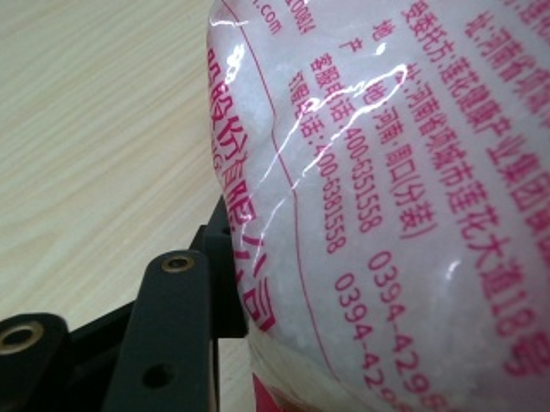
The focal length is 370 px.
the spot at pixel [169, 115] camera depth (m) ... 0.19
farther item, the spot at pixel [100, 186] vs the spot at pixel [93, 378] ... spot at pixel [100, 186]
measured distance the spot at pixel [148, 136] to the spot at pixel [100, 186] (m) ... 0.03
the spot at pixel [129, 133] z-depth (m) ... 0.19
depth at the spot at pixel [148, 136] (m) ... 0.19
